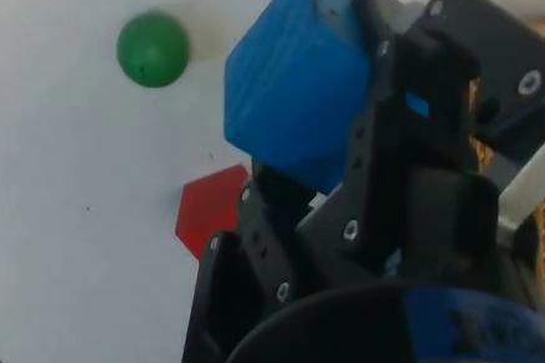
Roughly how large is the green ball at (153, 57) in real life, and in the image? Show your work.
Real size ≈ 4.3 cm
Opposite edges: (153, 11), (153, 86)
Size in pixels = 86 − 11 = 75 px
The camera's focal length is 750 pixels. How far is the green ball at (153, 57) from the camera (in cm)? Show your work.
Distance from the camera = focal length × real size / size in pixels = 750 × 4.3 / 75 = 43.0 cm
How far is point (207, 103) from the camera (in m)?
0.50
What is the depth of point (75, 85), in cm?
49.9
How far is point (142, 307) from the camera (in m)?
0.66
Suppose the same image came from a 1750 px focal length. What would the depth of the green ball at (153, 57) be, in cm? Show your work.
Distance from the camera = focal length × real size / size in pixels = 1750 × 4.3 / 75 = 100.3 cm
